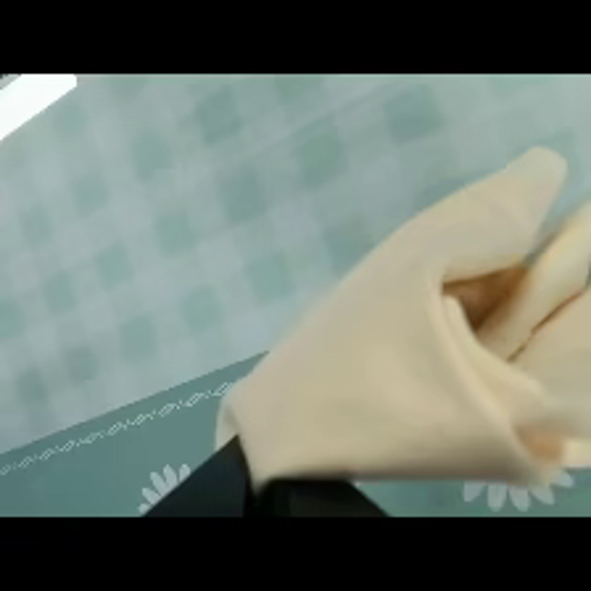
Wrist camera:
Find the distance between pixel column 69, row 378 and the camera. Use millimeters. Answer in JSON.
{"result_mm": 680}
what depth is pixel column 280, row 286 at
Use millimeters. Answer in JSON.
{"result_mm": 570}
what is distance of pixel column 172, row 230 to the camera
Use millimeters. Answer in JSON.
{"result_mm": 609}
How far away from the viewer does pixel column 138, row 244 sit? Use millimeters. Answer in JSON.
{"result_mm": 619}
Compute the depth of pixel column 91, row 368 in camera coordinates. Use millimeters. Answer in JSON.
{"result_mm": 667}
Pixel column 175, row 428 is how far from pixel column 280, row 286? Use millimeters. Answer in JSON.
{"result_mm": 192}
